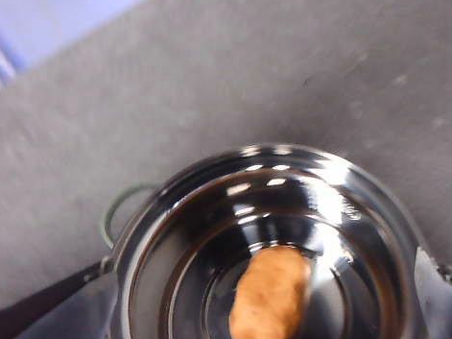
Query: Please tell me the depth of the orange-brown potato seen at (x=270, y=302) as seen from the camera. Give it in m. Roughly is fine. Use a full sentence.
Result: The scene depth at the orange-brown potato seen at (x=270, y=302) is 0.33 meters.
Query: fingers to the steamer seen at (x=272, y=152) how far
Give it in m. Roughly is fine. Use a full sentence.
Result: Distance from the claw tips to the steamer seen at (x=272, y=152) is estimated at 0.23 meters.
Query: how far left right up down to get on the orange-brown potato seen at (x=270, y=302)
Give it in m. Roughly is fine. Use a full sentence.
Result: Aligning the claw with the orange-brown potato seen at (x=270, y=302) in the end effector's frame takes 0.00 meters to the right and 0.13 meters down.
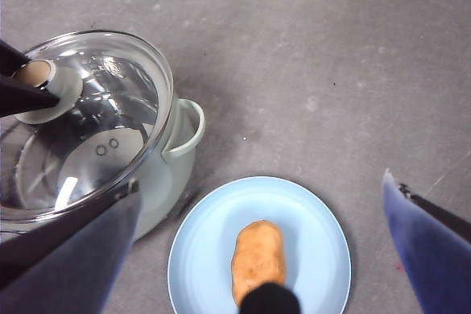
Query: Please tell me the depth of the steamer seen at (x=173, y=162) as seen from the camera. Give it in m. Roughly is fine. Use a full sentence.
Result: The scene depth at the steamer seen at (x=173, y=162) is 0.40 meters.
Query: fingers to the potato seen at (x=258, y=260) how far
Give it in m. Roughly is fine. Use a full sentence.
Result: Distance from the claw tips to the potato seen at (x=258, y=260) is estimated at 0.26 meters.
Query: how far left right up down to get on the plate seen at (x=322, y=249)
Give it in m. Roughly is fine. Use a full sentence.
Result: Aligning the claw with the plate seen at (x=322, y=249) in the end effector's frame takes 0.07 meters to the right and 0.22 meters down.
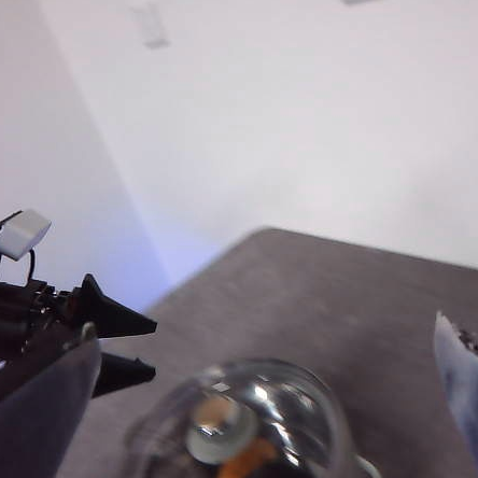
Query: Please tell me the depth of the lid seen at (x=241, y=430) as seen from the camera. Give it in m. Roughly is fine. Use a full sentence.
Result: The scene depth at the lid seen at (x=241, y=430) is 0.46 meters.
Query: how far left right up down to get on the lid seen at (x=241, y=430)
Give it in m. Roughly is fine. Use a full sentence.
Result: Aligning the claw with the lid seen at (x=241, y=430) in the end effector's frame takes 0.03 meters to the left and 0.26 meters down.
